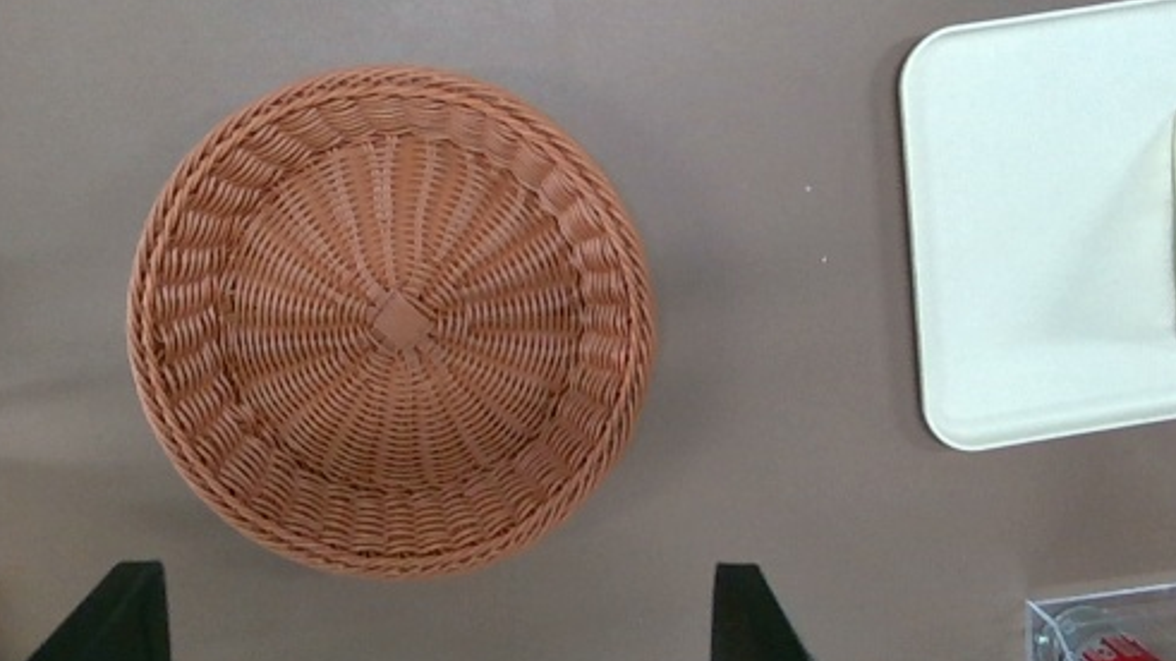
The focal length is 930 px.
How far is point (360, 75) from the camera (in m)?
0.496
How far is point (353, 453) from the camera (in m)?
0.574
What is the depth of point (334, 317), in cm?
56.0
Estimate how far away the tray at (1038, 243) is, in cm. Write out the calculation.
True size ≈ 26.5 cm
Edges: (1085, 8), (1115, 426)
Apparent size = √((1115 − 1085)² + (426 − 8)²) = 419 px
Depth = focal length × true size / apparent size = 930 × 26.5 / 419 = 58.8 cm
